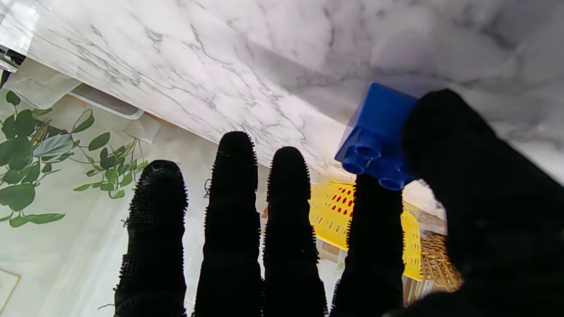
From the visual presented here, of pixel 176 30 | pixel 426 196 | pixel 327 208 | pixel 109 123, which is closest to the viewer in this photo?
pixel 176 30

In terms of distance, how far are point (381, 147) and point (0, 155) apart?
2.821 feet

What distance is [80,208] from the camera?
0.647 meters

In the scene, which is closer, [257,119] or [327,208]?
[257,119]

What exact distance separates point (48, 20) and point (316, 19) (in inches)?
8.82

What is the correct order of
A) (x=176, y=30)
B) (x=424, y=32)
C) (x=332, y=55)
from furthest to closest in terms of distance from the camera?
(x=176, y=30) > (x=332, y=55) > (x=424, y=32)

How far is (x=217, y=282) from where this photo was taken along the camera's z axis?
0.087 meters

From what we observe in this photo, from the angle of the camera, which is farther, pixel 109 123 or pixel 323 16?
pixel 109 123

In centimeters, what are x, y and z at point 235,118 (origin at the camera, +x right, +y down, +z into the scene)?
(-4.3, -3.7, 25.5)

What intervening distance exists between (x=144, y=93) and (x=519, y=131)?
1.145 feet

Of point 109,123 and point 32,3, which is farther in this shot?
point 109,123

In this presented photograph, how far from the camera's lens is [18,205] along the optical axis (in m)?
0.617

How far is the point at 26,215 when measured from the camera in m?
0.617

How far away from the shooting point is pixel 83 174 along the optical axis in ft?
2.172

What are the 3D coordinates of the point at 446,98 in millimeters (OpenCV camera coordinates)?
(43, -16, 72)

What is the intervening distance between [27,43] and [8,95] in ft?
1.483

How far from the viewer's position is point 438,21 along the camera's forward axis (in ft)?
0.205

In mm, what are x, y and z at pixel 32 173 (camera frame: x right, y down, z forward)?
(-576, 35, 634)

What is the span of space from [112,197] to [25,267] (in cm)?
22.0

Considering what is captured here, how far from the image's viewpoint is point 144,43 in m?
0.161

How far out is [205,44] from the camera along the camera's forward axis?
0.418 ft

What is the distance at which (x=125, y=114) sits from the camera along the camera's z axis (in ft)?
2.325

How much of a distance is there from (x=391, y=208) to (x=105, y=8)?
16.3cm
